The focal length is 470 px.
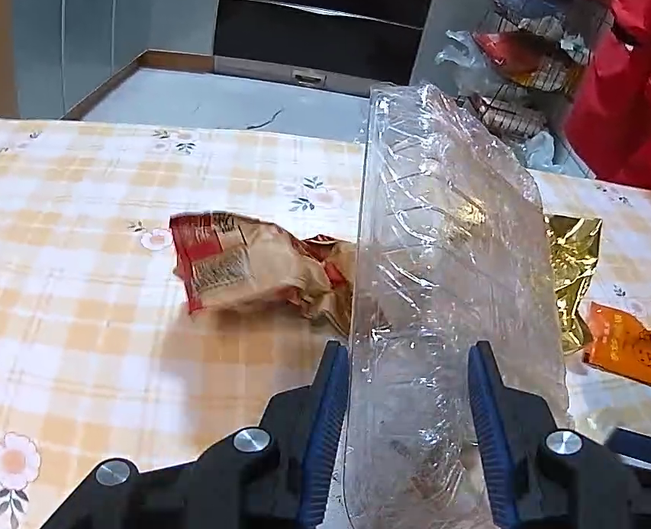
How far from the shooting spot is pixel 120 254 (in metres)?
0.374

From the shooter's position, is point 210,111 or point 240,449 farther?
point 210,111

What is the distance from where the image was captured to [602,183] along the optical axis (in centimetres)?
64.3

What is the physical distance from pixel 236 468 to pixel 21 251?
380 millimetres

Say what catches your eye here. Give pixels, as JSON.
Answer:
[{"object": "clear plastic tray", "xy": [447, 259]}]

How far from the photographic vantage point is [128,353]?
30.5cm

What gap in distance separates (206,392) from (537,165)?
1349mm

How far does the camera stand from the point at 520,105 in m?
1.436

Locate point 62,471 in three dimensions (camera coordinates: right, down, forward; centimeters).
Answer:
(-16.2, 12.4, 23.1)

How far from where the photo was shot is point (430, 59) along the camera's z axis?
1868 mm

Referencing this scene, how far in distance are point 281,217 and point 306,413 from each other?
1.194ft

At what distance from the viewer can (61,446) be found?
242 millimetres

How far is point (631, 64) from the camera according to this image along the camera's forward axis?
27.24 inches

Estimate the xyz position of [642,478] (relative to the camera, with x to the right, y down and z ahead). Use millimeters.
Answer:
(57, 42, 67)

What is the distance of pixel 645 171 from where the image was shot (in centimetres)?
68.3

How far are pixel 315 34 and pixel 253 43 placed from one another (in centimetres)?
28.0

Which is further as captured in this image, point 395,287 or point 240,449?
point 395,287

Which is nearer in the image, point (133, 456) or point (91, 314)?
point (133, 456)
